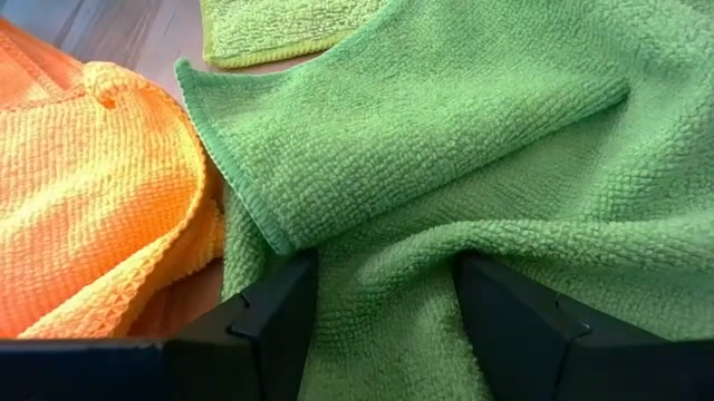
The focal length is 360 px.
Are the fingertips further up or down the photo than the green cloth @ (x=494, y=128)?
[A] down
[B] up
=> [A]
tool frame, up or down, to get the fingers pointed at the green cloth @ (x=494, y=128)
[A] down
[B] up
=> [B]
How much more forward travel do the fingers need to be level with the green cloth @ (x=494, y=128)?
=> 0.8cm
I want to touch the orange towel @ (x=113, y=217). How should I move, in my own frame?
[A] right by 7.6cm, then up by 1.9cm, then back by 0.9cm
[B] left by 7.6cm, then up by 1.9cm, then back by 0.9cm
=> [B]
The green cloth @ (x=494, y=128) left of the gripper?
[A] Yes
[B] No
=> [B]
